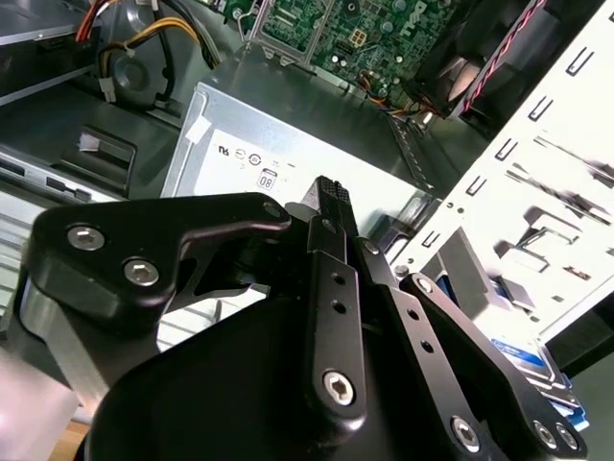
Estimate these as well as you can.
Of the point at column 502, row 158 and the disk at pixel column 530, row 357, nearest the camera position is the point at column 502, row 158.
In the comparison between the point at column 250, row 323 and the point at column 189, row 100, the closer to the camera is the point at column 250, row 323.
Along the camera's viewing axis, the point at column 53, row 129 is 0.271 meters out.
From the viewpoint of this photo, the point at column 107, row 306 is 0.067 meters away.
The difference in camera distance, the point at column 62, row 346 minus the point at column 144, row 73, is -0.257 meters.
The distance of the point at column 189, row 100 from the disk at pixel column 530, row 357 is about 0.386 meters.
